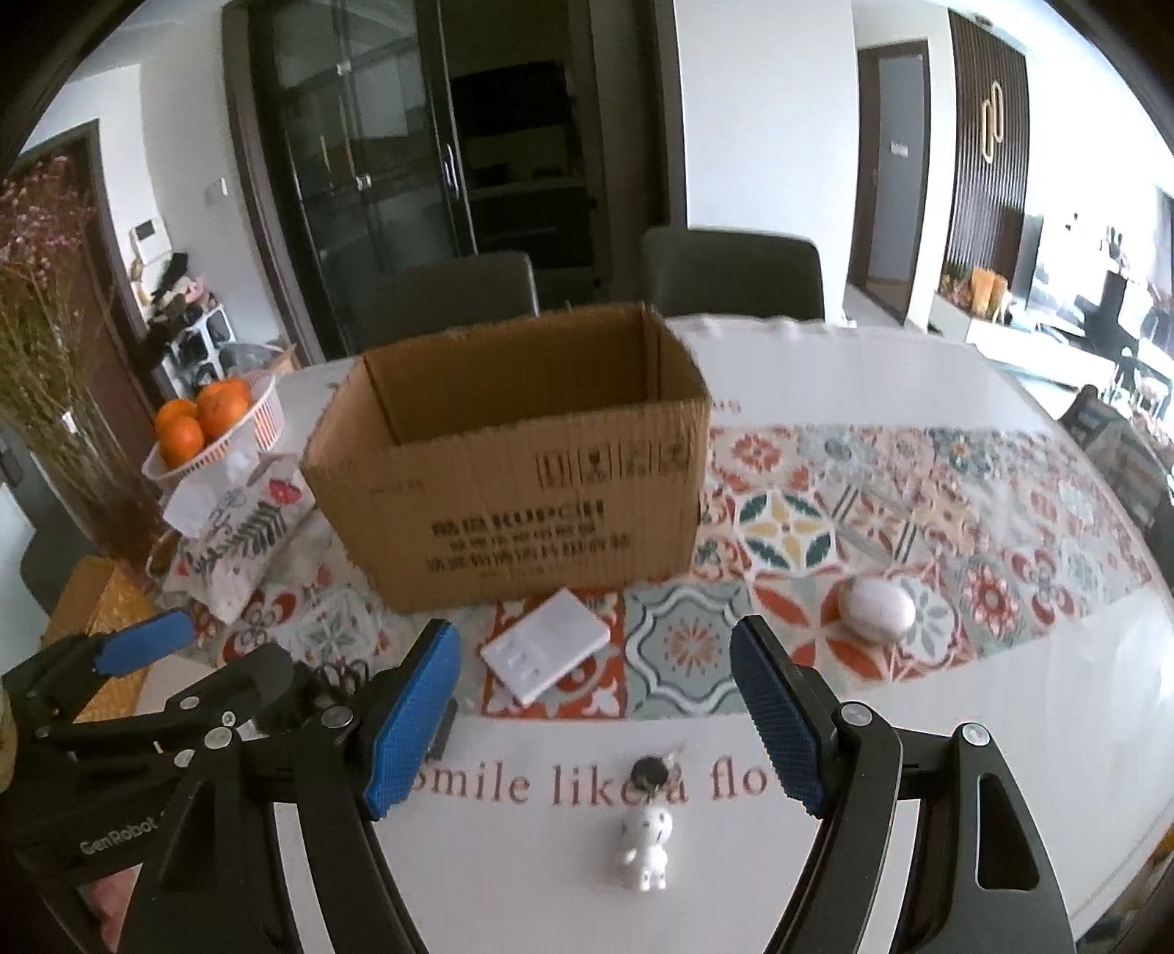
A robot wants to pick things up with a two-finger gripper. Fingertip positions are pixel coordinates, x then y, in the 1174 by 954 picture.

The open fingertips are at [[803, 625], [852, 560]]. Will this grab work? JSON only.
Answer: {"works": false, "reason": "slips"}

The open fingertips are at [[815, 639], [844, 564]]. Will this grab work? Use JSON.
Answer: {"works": false, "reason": "slips"}

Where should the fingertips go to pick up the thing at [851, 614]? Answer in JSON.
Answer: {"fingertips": [[839, 583], [888, 659]]}

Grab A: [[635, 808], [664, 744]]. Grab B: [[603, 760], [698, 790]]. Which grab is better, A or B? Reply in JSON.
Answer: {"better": "B", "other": "blocked"}

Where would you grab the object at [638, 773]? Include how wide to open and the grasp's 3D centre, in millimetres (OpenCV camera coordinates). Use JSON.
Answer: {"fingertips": [[613, 771], [687, 779]], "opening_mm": 43, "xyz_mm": [32, 156, 226]}

